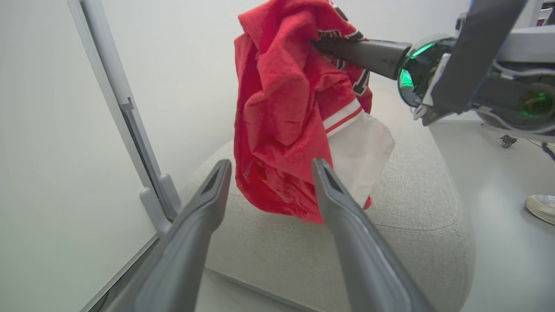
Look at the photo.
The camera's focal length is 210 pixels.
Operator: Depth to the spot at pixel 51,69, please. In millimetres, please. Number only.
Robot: 411
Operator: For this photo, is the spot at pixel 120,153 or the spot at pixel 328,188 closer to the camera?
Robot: spot at pixel 328,188
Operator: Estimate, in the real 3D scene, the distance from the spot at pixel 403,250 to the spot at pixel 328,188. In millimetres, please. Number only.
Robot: 283
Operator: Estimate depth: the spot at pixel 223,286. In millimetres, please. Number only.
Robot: 585
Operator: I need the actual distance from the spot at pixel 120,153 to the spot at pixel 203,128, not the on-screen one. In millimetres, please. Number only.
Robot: 344
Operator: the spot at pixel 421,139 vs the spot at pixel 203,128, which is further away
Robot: spot at pixel 203,128
